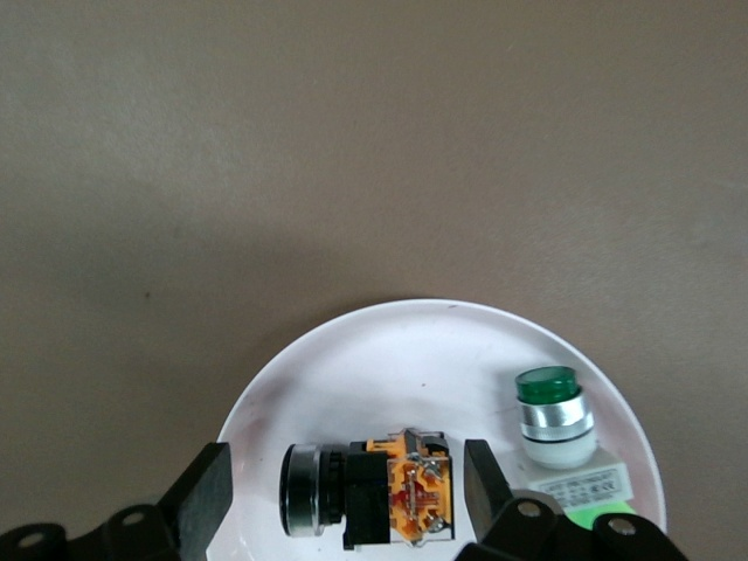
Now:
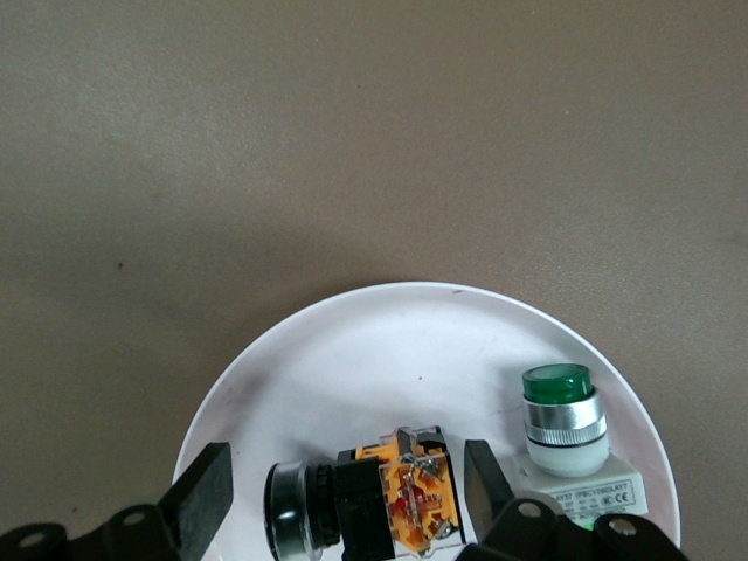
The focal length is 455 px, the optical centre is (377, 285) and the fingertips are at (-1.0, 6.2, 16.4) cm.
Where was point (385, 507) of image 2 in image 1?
[388, 497]
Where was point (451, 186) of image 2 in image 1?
[444, 209]
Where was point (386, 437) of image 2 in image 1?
[394, 435]
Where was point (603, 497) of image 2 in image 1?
[591, 486]
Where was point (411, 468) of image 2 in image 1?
[416, 465]
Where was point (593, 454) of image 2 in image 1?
[581, 447]
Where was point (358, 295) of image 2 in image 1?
[363, 313]
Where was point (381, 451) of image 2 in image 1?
[390, 447]
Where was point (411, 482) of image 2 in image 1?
[414, 478]
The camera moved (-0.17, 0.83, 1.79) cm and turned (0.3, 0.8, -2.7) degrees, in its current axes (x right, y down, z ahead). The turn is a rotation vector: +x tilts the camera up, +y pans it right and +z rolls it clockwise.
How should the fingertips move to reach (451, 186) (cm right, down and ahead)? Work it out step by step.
Match in image 1: (444, 209)
Lens distortion: small
Corrected for the turn = (444, 209) rotated by (-0.3, -0.8, 2.7) degrees = (441, 215)
Disparity in y = 215 - 186 = 29 px
Pixels from centre = 215 - 285 = -70 px
Depth = (focal length · move down - pixels from centre · move ahead) / disparity = (455 · 0.83 - (-70) · 1.79) / 29 = (377.65 - (-125.3)) / 29 = 502.95 / 29 = 17.3 cm
Right of the camera = (x - centre x) · depth / focal length = (451 - 377) · 17.3 / 455 = 2.8 cm
Down from the camera = (y - centre y) · depth / focal length = (186 - 285) · 17.3 / 455 = -3.8 cm
Offset = (right, down, depth) - fingertips = (2.8, -3.8, 17.3) - (-1.0, 6.2, 16.4) = (3.8, -10.0, 0.9) cm
Between the fingers? no
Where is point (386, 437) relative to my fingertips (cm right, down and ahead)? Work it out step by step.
Match in image 1: (394, 435)
Lens distortion: small
Corrected for the turn = (394, 435) rotated by (-0.3, -0.8, 2.7) degrees = (381, 438)
Disparity in x = 381 - 386 = -5 px, too small to triangulate
Depth ≈ 17.7 cm
Right of the camera = (x - centre x) · depth / focal length = (386 - 377) · 17.7 / 455 = 0.4 cm
Down from the camera = (y - centre y) · depth / focal length = (437 - 285) · 17.7 / 455 = 5.9 cm
Offset = (right, down, depth) - fingertips = (0.4, 5.9, 17.7) - (-1.0, 6.2, 16.4) = (1.4, -0.3, 1.3) cm
Between the fingers? maybe
